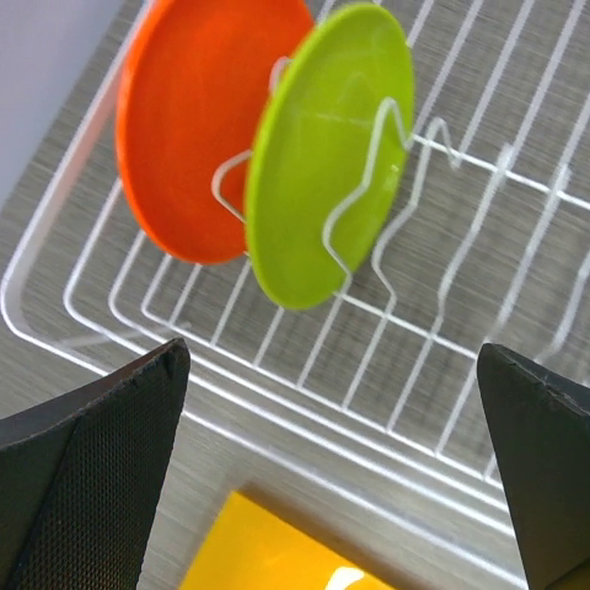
Operator: If this photo were cut into a left photo and a right photo, which one, left or right, would the orange plate @ (193, 92) mostly fit into?
Robot: left
Operator: If the dish rack @ (518, 242) were knocked straight sideways toward the closer of the photo's left and right edges, which edge would it head for, right or left?
Robot: right
